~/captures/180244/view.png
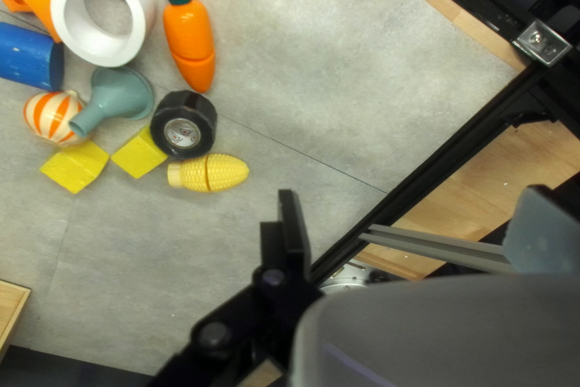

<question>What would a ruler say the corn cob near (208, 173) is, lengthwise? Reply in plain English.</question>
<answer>Taking its longest dimension, the corn cob near (208, 173) measures about 7.9 centimetres.</answer>
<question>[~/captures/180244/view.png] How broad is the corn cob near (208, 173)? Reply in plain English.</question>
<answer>The corn cob near (208, 173) is roughly 3.5 centimetres across.</answer>
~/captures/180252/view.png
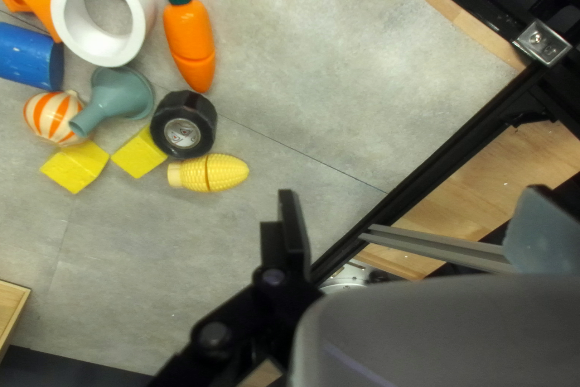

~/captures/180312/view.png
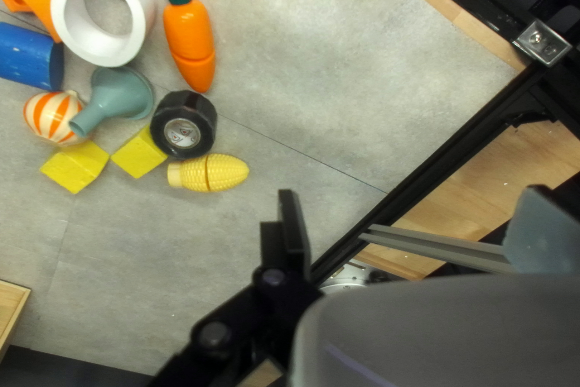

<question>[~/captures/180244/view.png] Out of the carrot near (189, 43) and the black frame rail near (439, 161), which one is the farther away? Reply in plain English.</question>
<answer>Of the pair the carrot near (189, 43) and the black frame rail near (439, 161), the one farther out is the black frame rail.</answer>
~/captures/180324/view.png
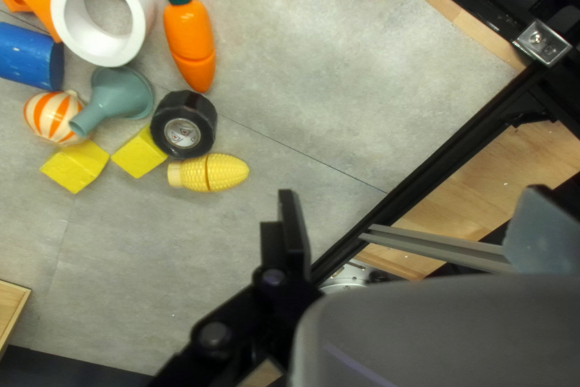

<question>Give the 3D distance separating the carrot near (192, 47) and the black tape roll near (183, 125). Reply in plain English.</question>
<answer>Taking depth into account, the carrot near (192, 47) and the black tape roll near (183, 125) are 7.0 centimetres apart.</answer>
